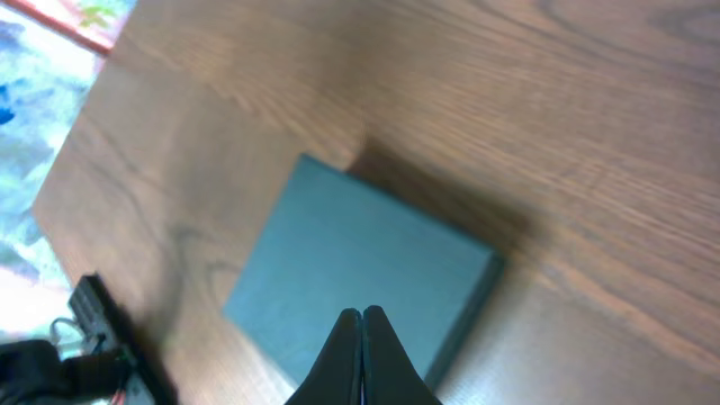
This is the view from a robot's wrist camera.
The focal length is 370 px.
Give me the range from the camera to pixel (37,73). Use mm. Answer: roughly 763mm
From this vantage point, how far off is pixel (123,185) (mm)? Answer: roughly 656mm
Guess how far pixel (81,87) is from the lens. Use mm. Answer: roughly 817mm
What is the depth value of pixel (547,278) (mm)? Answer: roughly 308mm
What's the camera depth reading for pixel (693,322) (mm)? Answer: roughly 259mm
